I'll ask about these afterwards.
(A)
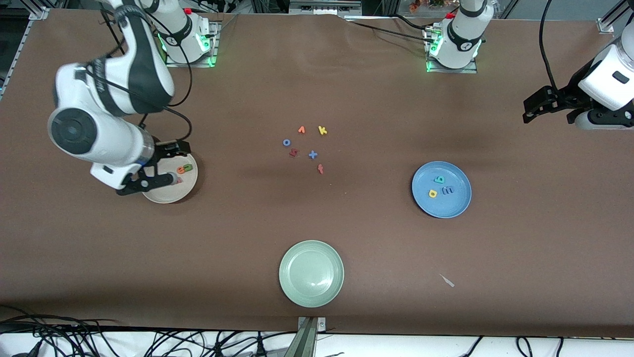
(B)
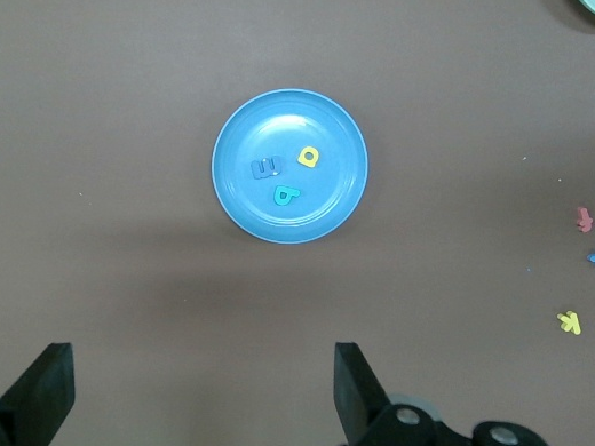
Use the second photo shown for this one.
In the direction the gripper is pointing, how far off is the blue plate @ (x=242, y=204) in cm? 41.8
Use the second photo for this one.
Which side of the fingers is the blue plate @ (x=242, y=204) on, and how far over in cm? 2.1 right
